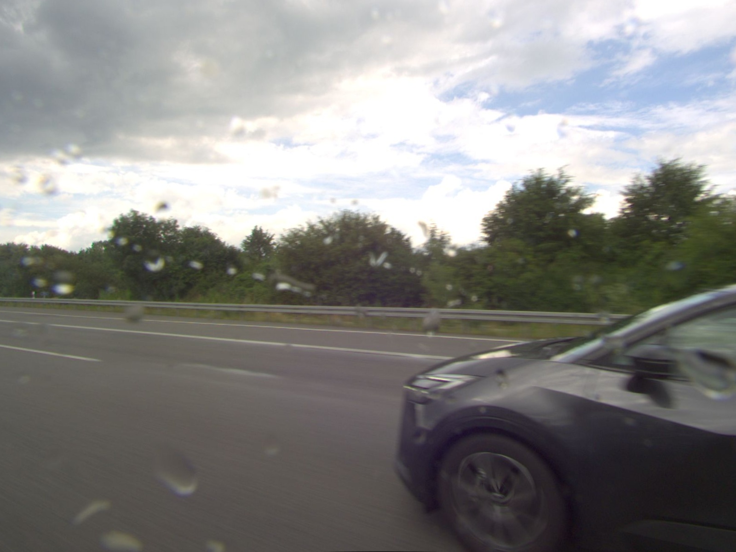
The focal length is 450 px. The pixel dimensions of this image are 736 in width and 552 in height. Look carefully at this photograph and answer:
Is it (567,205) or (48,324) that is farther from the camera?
(567,205)

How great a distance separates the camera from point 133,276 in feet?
154

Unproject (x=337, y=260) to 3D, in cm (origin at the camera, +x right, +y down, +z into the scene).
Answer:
(-225, -111, 3346)

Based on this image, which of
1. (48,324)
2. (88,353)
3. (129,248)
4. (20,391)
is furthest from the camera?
(129,248)

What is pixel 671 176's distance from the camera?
2933 centimetres

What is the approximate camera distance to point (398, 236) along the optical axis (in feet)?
124

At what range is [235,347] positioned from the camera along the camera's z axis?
11431mm

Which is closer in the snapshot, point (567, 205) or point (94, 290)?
point (567, 205)

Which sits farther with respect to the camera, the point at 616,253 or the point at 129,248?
the point at 129,248

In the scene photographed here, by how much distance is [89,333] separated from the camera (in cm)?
1501

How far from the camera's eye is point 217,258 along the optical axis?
47.2 meters

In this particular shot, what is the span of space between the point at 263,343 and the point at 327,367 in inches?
159

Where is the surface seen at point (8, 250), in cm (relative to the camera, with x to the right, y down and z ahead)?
(-5940, -404, 7629)

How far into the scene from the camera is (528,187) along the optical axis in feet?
98.7

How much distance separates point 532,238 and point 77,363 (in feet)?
84.0

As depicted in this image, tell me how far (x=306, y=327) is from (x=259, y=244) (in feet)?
172

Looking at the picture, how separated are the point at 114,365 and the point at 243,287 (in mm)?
32505

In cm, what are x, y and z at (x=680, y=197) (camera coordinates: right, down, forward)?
(1983, -479, 2830)

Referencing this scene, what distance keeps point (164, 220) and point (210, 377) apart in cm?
4399

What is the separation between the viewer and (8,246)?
77.0 meters

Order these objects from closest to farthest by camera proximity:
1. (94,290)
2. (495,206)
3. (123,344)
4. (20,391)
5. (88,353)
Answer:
(20,391), (88,353), (123,344), (495,206), (94,290)

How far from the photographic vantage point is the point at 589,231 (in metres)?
29.6

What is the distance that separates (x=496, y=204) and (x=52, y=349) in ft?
89.8
